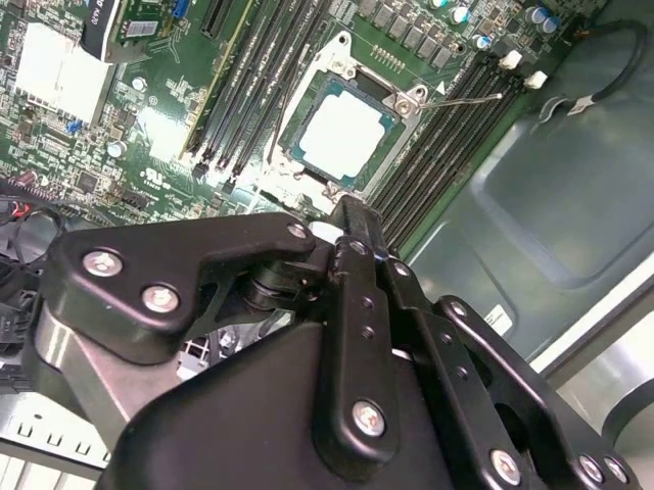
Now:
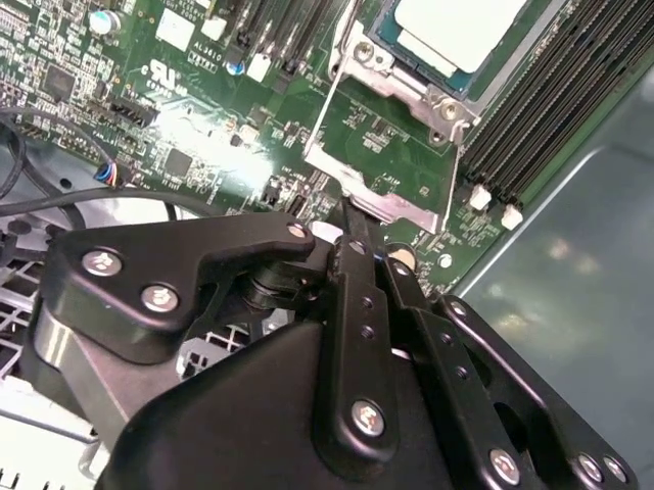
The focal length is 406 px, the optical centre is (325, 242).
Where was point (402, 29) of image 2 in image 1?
[305, 152]
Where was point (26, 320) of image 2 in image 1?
hidden
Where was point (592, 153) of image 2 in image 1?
[443, 223]
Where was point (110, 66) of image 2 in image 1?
[120, 172]
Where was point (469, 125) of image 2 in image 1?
hidden
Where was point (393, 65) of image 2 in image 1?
[303, 172]
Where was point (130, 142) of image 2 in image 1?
[133, 217]
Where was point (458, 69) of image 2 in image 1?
[344, 175]
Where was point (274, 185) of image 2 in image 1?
hidden
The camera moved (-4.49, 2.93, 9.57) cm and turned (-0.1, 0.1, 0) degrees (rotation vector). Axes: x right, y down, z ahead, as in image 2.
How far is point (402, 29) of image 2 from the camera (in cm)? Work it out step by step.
Same point in image 1: (305, 152)
Lens distortion: small
With the camera's turn undone = (305, 152) rotated by (0.1, -0.1, 0) degrees = (304, 151)
Shift in y = 151 - 29 = 122 px
Pixels from centre = 151 - 242 = -91 px
Depth = (focal length × move down - pixels from centre × move ahead) / shift = (406 × 2.93 - (-91) × 9.57) / 122 = (1189.58 - (-870.87)) / 122 = 2060.45 / 122 = 16.9 cm
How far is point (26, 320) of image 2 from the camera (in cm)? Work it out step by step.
Same point in image 1: hidden, so can't triangulate
Depth ≈ 18.5 cm
